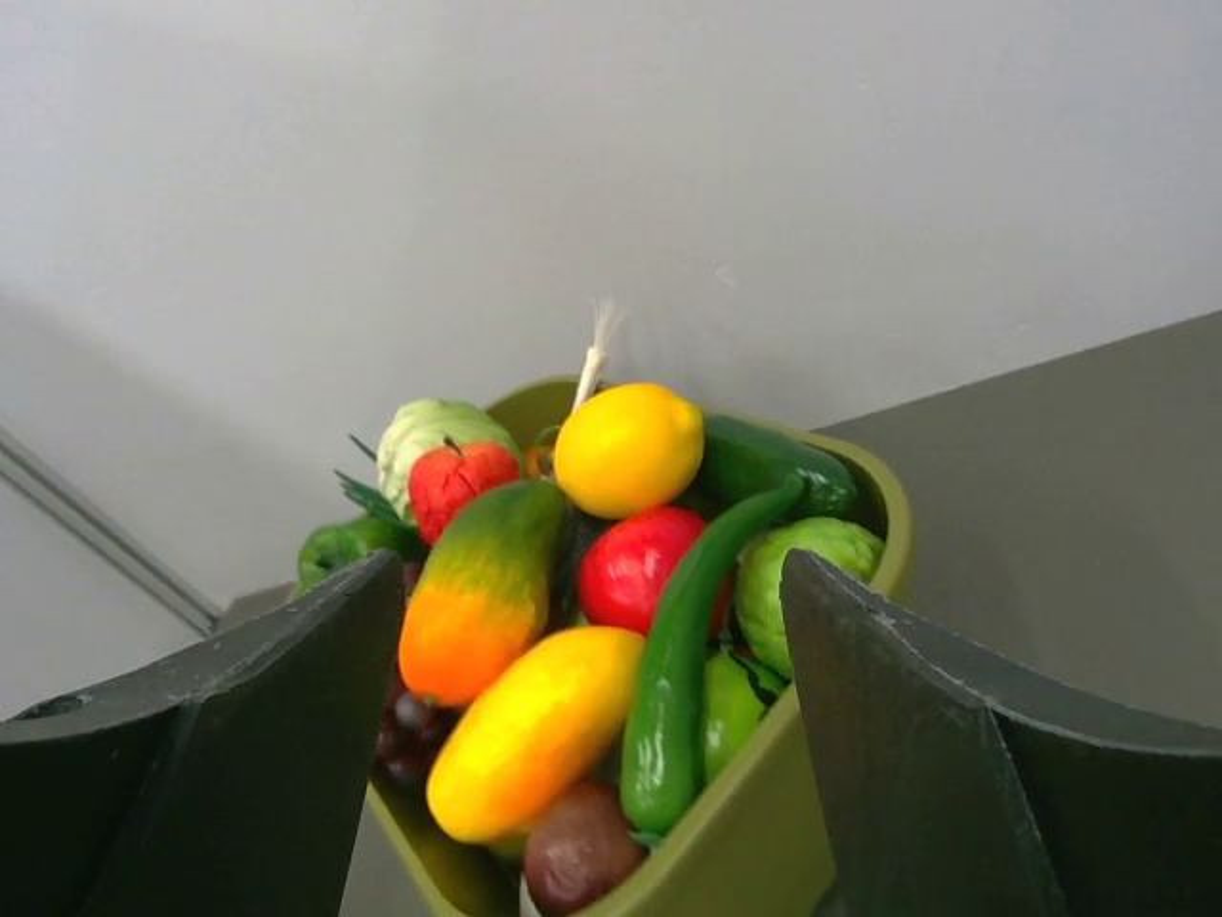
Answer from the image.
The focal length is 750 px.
[request] Does the orange-and-green fruit at pixel (478, 606) have a width above 5.8 inches? Yes or no?
[reply] no
[request] As the image shows it, is the cucumber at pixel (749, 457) left or right of the orange-and-green fruit at pixel (478, 606)?
[reply] right
[request] Robot gripper fingers open to 3.9 inches: is the yellow lemon too wide to fit between them? Yes or no?
[reply] no
[request] Which way across the photo must the orange-and-green fruit at pixel (478, 606) be dragged so that it reaches the green pepper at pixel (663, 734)? Answer right or left.
[reply] right
[request] The location of the yellow lemon at pixel (631, 447): how do I move the green pepper at pixel (663, 734) there, using the camera's left/right, up/down and forward/back? Report lengths in inches. Round it.
[reply] left 0, then up 4, then forward 3
[request] Please state whether the cucumber is down or up from the green pepper in the image frame.
[reply] up
